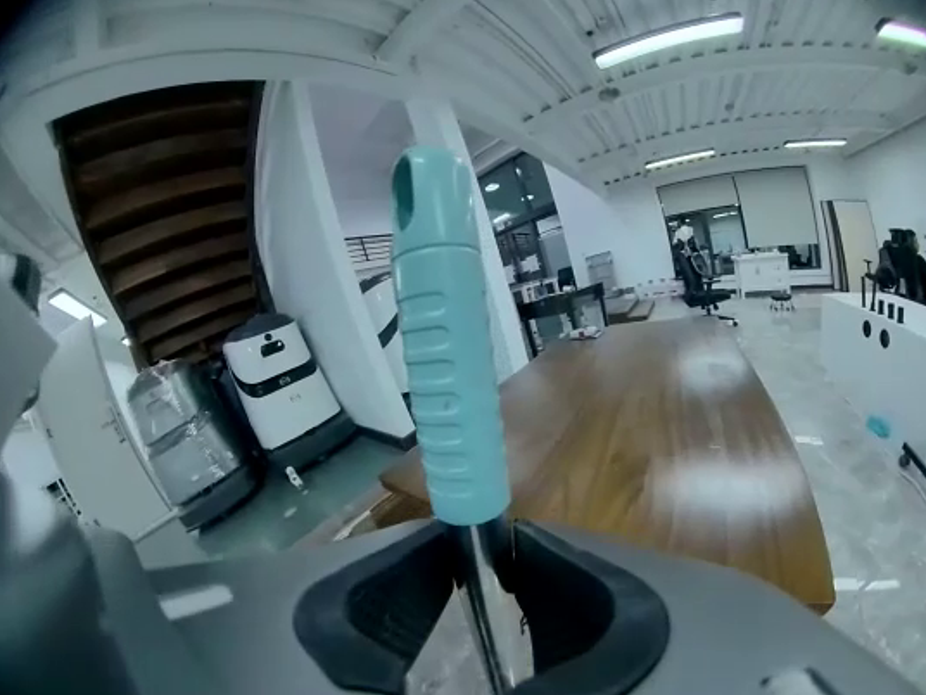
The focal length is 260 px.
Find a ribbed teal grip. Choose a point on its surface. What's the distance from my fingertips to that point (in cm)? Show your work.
Where the fingertips would meet: at (470, 511), depth: about 10.7 cm
Ribbed teal grip: at (448, 358), depth: about 7.5 cm
Ahead = object depth - fingertip depth = 7.5 - 10.7 = -3.2 cm
Right of the fingertips: about -0.4 cm
Down from the fingertips: about -6.2 cm
Straight-line distance = sqrt(ahead^2 + right^2 + down^2) = sqrt((-3.2)^2 + (-0.4)^2 + (-6.2)^2) = 7.0 cm
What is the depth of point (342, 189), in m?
5.306
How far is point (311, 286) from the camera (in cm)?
137.1
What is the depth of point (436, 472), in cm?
8.1
